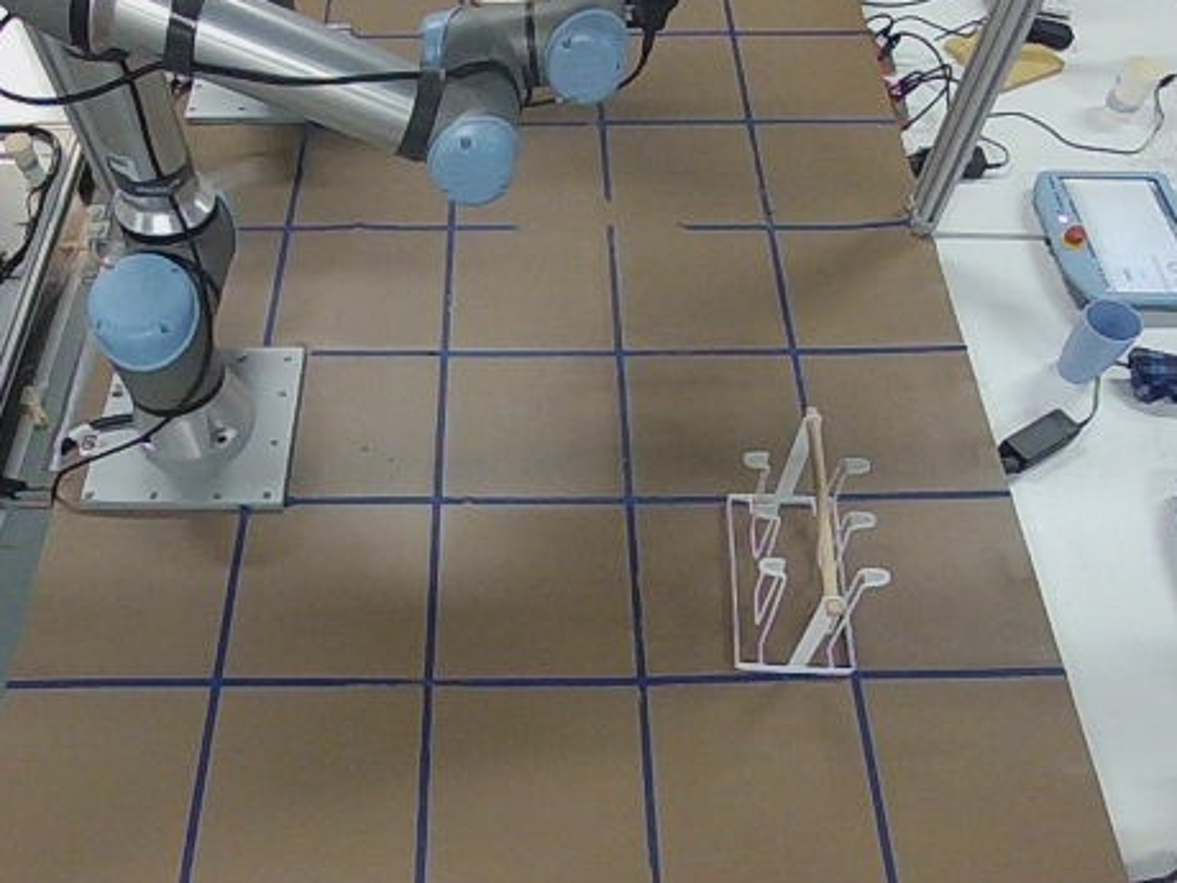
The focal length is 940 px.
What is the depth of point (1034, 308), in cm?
143.7
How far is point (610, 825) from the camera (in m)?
0.98
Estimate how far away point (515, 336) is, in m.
1.31
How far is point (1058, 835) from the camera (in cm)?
97.1
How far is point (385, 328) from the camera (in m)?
1.32
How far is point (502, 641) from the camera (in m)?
1.09
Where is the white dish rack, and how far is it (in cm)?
(799, 595), 110.7 cm
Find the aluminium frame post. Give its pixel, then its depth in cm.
(1017, 3), 110.9 cm
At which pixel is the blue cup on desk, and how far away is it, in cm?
(1104, 331), 130.2 cm
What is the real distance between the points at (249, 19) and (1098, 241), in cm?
131.5
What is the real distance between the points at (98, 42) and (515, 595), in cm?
67.0
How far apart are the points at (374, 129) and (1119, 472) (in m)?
1.08
